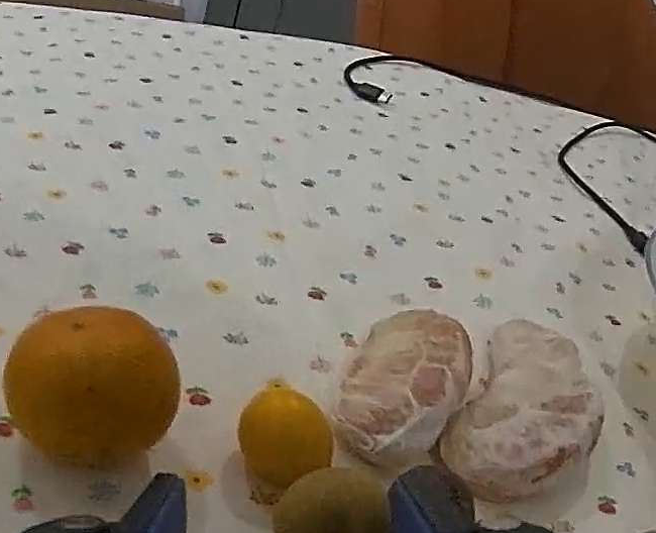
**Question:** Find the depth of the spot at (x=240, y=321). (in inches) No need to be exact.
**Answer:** 10 in.

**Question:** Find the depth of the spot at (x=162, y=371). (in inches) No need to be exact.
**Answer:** 7 in.

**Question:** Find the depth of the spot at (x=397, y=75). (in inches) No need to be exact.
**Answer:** 21 in.

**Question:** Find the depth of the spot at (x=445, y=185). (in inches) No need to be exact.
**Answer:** 15 in.

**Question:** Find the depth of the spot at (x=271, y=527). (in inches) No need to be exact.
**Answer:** 7 in.

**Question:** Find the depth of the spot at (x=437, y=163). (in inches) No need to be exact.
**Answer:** 16 in.

